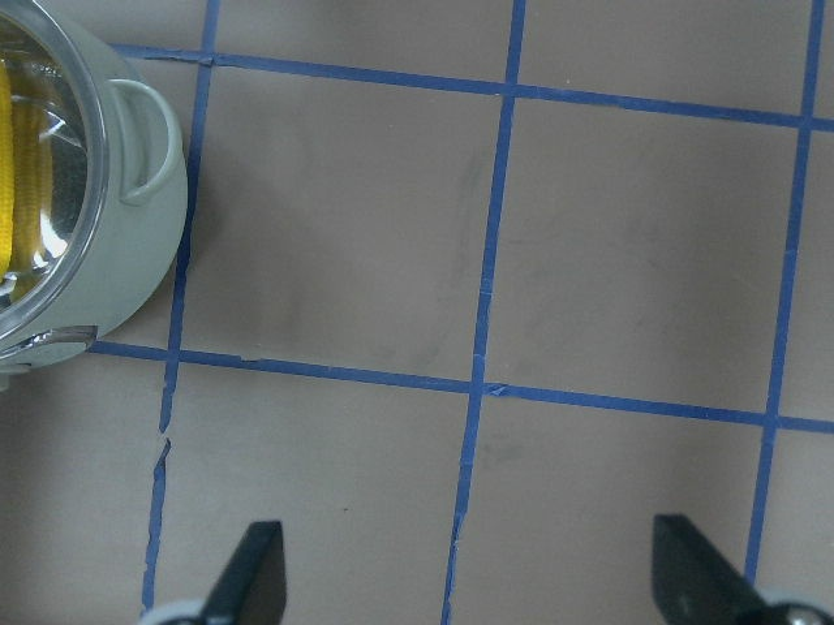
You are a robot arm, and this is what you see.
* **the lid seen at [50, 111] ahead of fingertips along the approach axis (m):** 0.295
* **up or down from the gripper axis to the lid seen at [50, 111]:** up
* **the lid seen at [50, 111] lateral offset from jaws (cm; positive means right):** -28.4
